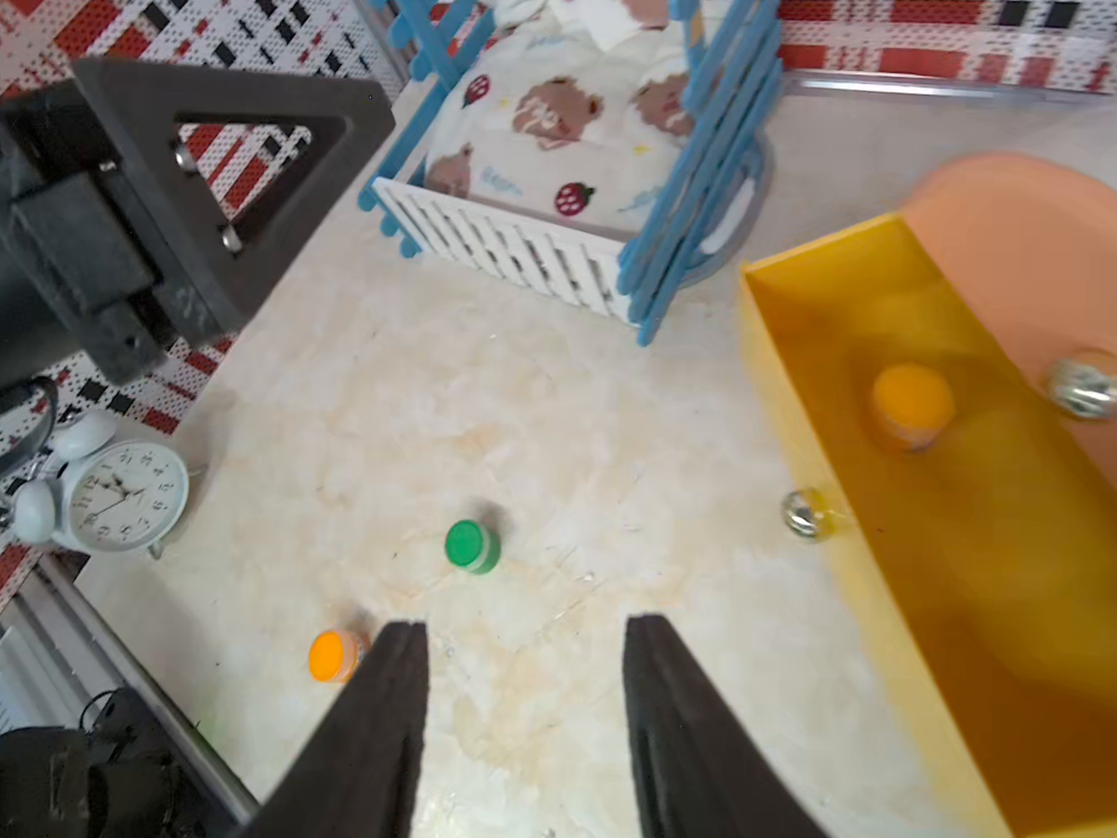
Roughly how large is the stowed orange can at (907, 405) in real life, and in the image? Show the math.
True size ≈ 3.5 cm
Opposite edges: (883, 430), (939, 374)
Apparent size = √((939 − 883)² + (430 − 374)²) = 79 px
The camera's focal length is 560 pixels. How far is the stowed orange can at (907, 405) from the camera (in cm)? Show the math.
Distance = focal length × true size ÷ apparent size = 560 × 3.5 ÷ 79 = 24.8 cm
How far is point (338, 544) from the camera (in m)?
0.496
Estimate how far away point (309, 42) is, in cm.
72.1
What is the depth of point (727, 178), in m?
0.503
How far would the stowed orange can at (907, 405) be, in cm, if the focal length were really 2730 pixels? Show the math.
Distance = focal length × true size ÷ apparent size = 2730 × 3.5 ÷ 79 = 120.9 cm
